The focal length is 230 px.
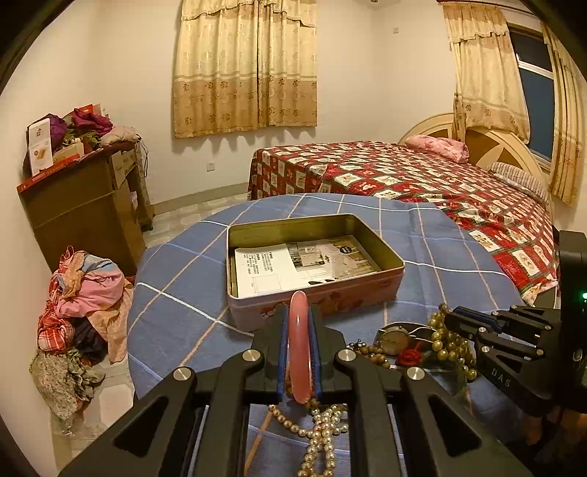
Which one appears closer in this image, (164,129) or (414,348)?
(414,348)

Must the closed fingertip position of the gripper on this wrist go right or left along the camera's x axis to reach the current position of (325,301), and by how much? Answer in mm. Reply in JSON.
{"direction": "right", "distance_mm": 31}

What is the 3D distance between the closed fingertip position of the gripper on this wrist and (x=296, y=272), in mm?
177

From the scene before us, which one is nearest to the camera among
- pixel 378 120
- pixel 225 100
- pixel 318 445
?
pixel 318 445

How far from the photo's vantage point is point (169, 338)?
0.197 meters

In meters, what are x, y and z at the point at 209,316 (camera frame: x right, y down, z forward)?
(-0.097, 0.071, 0.233)

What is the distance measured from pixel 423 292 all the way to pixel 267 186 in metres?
1.227

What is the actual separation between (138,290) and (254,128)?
2165 millimetres

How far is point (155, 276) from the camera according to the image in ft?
0.915

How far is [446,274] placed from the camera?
29.7cm

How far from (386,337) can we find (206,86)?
7.479 ft

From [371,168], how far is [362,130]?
231.6 cm

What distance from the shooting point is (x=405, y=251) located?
35.2 centimetres

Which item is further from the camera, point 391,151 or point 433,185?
point 391,151

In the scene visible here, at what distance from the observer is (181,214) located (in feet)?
6.361

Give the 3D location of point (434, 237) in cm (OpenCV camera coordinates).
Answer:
(27.2, -3.0, 38.2)

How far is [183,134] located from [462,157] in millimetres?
2573

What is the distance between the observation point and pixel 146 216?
162.7cm

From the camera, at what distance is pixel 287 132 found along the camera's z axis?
7.341ft

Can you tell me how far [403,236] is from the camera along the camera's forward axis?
39.5cm

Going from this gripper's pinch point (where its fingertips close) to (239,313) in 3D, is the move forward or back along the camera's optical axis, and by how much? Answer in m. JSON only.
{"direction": "forward", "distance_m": 0.078}

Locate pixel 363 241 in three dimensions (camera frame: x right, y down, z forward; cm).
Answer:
(10.5, -1.9, 34.4)

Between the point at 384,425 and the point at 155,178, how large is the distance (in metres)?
2.371

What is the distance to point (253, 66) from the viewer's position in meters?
1.603

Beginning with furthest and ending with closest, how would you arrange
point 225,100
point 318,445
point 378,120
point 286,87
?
point 378,120, point 286,87, point 225,100, point 318,445

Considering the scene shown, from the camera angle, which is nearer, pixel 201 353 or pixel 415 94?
pixel 201 353

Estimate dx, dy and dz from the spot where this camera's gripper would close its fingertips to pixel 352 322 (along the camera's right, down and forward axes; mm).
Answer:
(62, 42, 104)
